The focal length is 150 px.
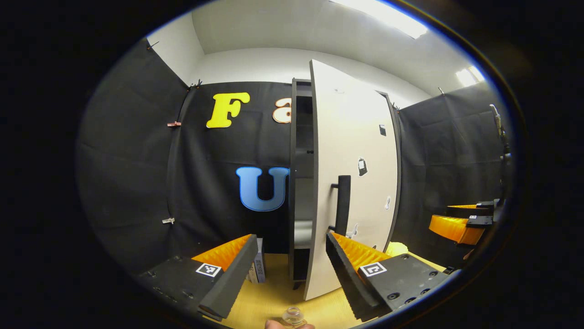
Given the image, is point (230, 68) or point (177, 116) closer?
point (177, 116)

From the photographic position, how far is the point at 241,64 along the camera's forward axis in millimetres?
923

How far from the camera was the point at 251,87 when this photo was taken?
0.910 m

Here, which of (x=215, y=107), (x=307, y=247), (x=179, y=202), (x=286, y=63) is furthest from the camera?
(x=286, y=63)

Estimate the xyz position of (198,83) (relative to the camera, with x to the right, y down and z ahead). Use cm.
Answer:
(-76.1, -77.5, 83.4)

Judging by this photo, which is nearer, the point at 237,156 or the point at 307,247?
the point at 307,247

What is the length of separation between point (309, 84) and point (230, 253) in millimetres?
566

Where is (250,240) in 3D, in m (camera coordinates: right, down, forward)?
(-0.042, 0.086, 0.130)

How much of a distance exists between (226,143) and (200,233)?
0.725 m

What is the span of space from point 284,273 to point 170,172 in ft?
3.208

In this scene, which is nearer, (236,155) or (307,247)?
(307,247)

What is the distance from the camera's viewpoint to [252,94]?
0.904 metres

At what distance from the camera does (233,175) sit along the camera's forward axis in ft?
2.719

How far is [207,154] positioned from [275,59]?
1077mm

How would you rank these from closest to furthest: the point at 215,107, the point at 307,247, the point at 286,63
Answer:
the point at 307,247, the point at 215,107, the point at 286,63

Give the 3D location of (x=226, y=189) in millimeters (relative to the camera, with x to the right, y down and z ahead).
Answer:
(-392, 155, 816)

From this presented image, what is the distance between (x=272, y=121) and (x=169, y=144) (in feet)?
2.391

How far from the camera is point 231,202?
2.668 feet

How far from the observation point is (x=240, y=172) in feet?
2.730

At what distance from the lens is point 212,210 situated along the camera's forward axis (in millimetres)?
795

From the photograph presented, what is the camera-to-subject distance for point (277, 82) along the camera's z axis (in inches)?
36.58

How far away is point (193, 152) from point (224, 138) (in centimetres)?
23.8

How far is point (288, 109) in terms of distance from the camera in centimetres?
93.0
